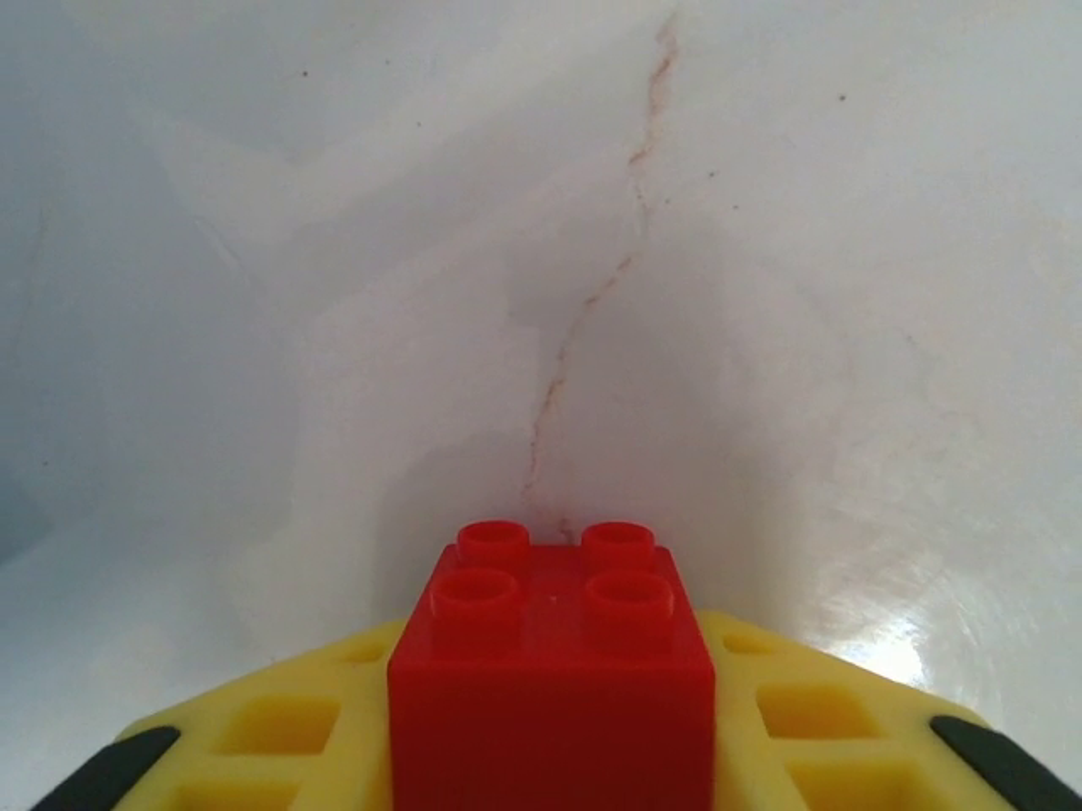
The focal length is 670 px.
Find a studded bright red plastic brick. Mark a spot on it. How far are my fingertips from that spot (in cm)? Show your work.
Where the fingertips would meet: pixel (553, 651), depth ~ 9.4 cm
Studded bright red plastic brick: pixel (550, 671), depth ~ 6.0 cm
Ahead = object depth - fingertip depth = 6.0 - 9.4 = -3.4 cm
Right of the fingertips ~ -0.1 cm
Down from the fingertips ~ -1.1 cm
Distance = sqrt(ahead**2 + right**2 + down**2) = sqrt((-3.4)**2 + (-0.1)**2 + (-1.1)**2) = 3.6 cm
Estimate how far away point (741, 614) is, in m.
0.092
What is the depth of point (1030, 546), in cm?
8.6
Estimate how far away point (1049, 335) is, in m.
0.082
